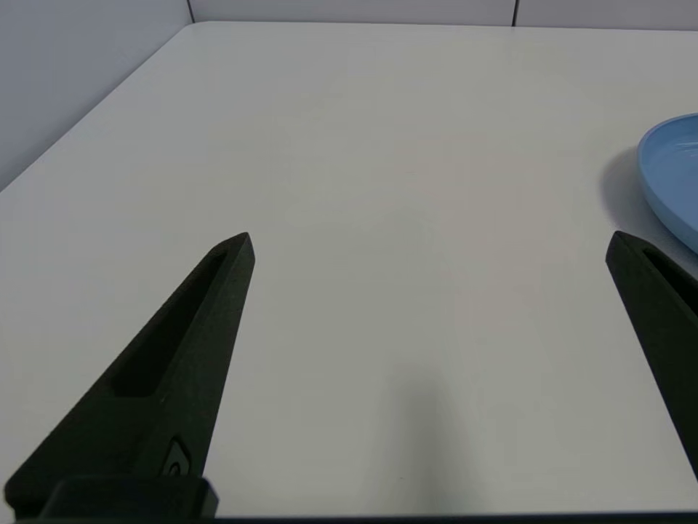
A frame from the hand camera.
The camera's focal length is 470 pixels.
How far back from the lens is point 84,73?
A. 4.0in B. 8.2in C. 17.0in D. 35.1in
C

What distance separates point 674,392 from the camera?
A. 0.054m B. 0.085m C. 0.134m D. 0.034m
B

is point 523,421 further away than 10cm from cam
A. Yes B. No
A

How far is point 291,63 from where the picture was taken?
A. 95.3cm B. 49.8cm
B

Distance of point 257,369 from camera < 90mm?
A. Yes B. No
B

